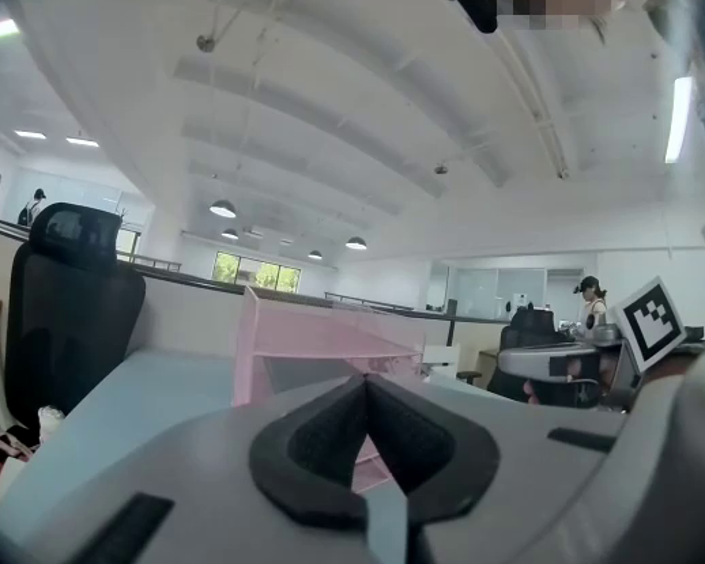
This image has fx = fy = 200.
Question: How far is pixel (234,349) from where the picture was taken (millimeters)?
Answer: 636 millimeters

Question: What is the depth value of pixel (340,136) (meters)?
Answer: 2.715 meters

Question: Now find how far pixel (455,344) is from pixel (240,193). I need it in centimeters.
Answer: 492.3 centimeters

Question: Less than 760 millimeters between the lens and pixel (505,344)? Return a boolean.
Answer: False

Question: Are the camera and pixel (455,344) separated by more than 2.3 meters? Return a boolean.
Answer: False

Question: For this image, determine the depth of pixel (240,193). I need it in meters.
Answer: 4.097 meters

